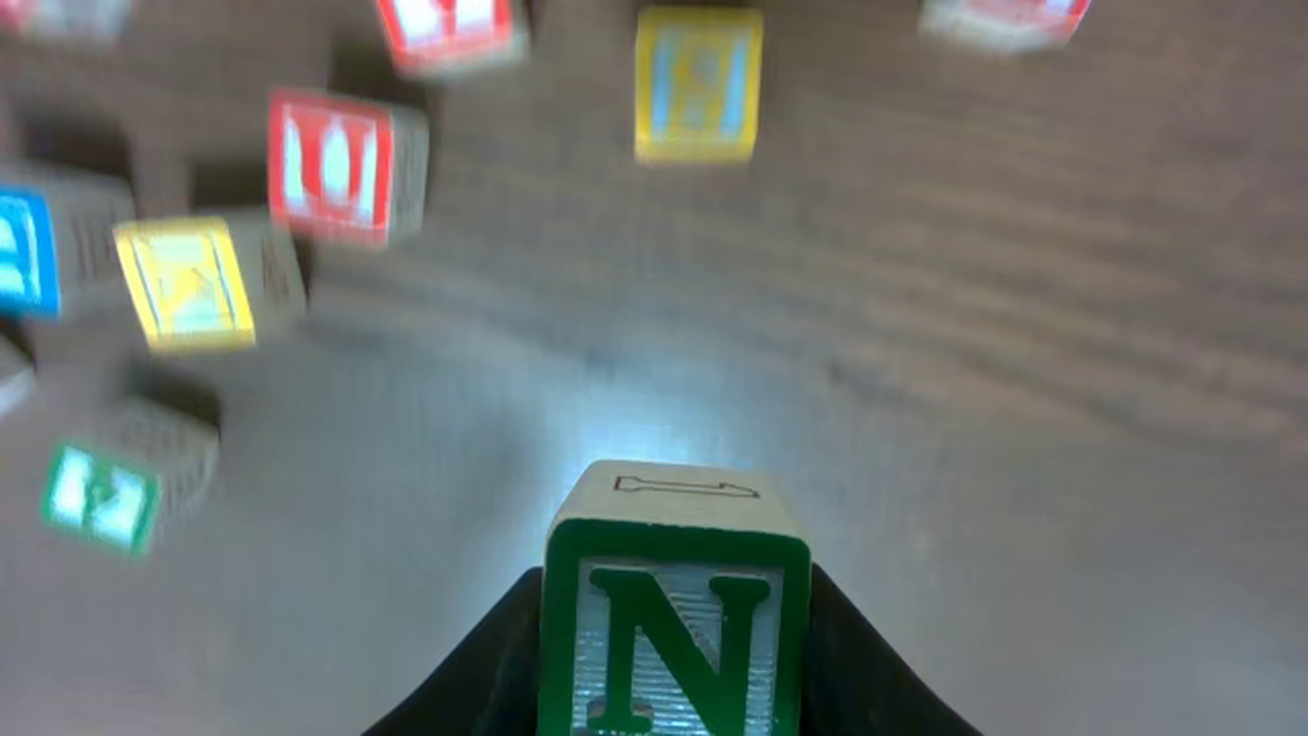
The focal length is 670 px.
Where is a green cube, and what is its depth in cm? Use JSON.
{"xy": [133, 463], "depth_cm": 19.4}
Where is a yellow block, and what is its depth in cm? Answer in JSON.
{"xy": [174, 252], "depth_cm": 17.0}
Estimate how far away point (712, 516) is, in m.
0.08
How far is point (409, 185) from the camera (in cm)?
18.1
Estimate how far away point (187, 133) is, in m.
0.19
